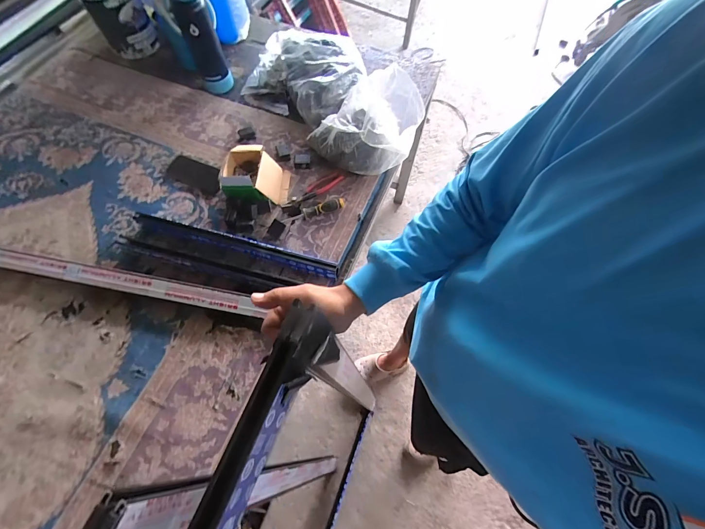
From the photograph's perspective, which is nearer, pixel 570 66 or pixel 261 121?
pixel 261 121

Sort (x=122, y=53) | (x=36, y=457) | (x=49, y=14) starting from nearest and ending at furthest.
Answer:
(x=36, y=457)
(x=122, y=53)
(x=49, y=14)

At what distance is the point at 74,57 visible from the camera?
1.076 metres

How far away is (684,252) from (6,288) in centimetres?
112.1

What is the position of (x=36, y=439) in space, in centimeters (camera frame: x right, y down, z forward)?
(-61.0, 33.7, 60.6)

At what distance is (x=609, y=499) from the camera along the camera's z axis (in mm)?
206

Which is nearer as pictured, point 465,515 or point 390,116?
point 390,116

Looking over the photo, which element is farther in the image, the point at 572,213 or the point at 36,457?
the point at 36,457

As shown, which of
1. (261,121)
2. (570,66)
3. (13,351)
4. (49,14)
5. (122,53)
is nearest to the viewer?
(13,351)

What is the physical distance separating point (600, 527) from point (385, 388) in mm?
1179

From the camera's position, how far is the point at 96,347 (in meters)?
0.674

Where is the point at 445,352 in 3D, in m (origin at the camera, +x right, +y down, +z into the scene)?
(0.117, 0.111, 0.394)

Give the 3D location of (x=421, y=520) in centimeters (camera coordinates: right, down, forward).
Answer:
(25.5, 94.6, 116.2)

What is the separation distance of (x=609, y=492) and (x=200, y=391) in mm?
661

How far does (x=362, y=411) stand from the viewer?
1.289 m

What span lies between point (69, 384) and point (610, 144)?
0.930 metres

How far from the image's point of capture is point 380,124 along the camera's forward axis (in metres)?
0.774

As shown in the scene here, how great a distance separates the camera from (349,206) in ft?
2.753

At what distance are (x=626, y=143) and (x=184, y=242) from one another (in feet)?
2.616

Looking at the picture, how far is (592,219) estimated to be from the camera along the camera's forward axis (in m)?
0.214

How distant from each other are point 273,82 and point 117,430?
1.004 meters

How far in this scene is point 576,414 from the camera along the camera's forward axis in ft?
0.716

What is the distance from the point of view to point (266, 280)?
2.375 feet
